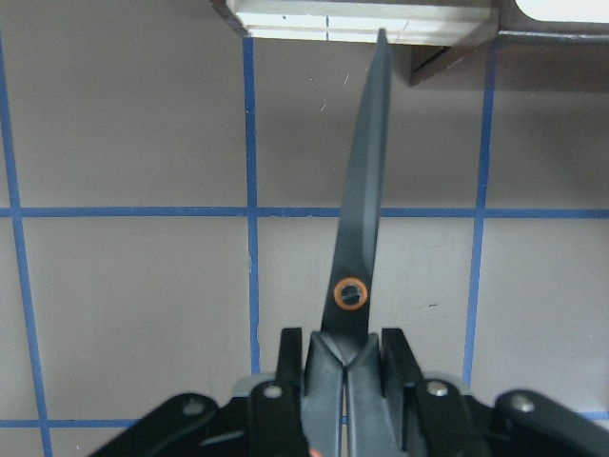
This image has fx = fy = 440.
The depth at the spot at pixel (37, 154) is 44.0 cm.
Measured point to point, the spot at pixel (45, 366) and the spot at pixel (87, 168) are 22.6 cm apart.
In this image, the depth of the spot at pixel (45, 366) is roughly 48.3 cm.
The depth of the spot at pixel (87, 168) is 44.1 cm.
The range from the camera to the spot at pixel (122, 394) is 48.0 cm.
In camera coordinates, the spot at pixel (245, 348) has a depth of 48.0 cm.
